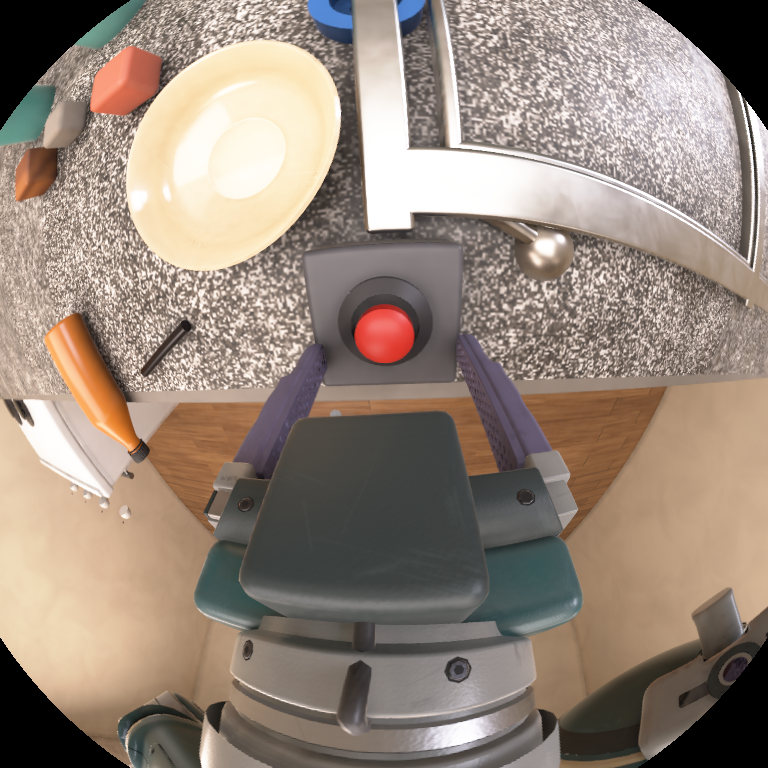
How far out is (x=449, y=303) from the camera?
15.0 cm

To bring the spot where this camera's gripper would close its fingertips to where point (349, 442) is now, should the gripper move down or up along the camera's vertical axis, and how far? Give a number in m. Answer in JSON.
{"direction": "down", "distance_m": 0.030}

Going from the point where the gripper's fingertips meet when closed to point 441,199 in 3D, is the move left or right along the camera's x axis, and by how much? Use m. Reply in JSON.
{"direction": "right", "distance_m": 0.029}

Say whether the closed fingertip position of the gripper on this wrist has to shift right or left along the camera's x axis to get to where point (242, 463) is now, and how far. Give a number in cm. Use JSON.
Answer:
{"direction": "left", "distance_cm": 5.1}

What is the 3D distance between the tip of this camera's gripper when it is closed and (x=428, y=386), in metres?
0.075

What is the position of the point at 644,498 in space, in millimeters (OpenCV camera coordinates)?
(2078, 913, 1376)

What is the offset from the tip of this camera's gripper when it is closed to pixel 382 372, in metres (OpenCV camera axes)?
(-0.005, 0.013, 0.008)

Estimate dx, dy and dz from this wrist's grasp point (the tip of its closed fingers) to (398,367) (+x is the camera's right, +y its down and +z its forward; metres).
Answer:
(0.005, 0.010, 0.006)

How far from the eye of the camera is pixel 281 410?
0.359 feet

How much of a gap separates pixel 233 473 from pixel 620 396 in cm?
197.9

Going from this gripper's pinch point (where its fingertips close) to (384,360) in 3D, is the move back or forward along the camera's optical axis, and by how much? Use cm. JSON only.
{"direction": "back", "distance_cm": 2.4}

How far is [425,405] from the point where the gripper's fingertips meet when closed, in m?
1.226

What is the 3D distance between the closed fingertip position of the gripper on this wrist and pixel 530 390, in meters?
0.147

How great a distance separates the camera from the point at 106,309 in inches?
7.37

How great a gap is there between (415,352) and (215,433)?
1.812m

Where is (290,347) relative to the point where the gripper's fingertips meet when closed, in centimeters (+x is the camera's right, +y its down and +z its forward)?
(-7.9, -0.9, 4.7)

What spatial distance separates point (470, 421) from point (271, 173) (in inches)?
56.47

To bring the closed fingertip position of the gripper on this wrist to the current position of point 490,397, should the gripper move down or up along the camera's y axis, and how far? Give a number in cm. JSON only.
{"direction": "down", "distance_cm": 2.6}

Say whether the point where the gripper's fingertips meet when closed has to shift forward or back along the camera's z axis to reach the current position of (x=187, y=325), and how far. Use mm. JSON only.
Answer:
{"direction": "forward", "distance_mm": 30}

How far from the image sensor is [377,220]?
5.54 inches
